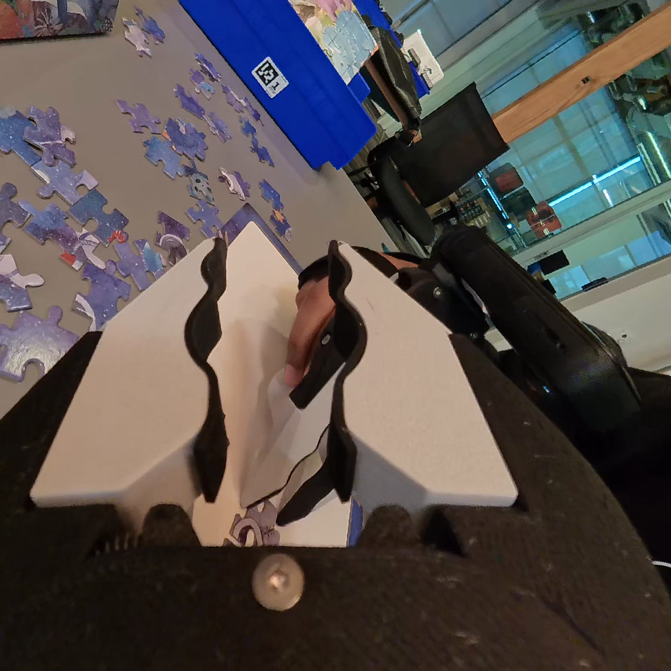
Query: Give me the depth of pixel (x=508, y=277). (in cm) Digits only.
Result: 20
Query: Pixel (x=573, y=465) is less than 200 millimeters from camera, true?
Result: yes
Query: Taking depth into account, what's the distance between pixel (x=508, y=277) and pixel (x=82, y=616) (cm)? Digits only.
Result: 20
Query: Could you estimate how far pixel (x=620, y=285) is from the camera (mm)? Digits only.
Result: 3015
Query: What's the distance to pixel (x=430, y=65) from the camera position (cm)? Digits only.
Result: 244
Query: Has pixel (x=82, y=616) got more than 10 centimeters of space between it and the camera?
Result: no
